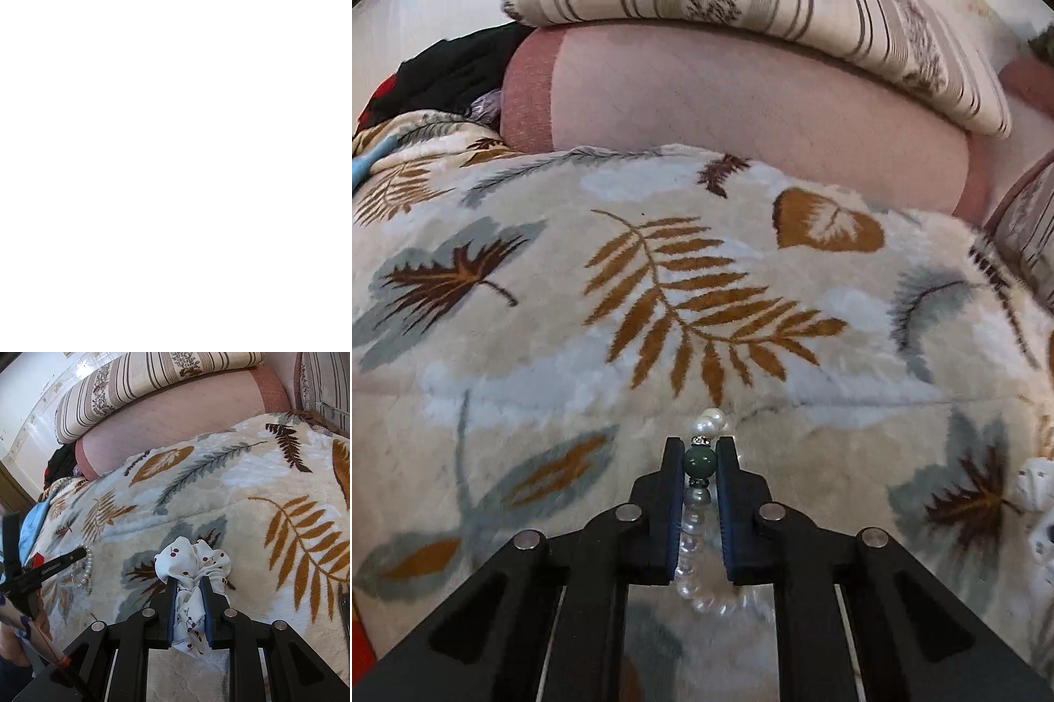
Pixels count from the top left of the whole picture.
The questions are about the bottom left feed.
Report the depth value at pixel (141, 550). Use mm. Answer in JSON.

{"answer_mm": 224}

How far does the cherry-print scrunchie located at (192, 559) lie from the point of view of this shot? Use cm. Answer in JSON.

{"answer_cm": 11.5}

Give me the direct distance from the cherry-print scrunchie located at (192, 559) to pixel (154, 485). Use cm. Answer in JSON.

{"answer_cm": 23.0}

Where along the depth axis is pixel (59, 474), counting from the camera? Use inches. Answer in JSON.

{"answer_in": 25.9}

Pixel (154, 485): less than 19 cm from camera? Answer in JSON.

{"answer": false}

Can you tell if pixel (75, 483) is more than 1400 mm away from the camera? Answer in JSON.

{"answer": false}

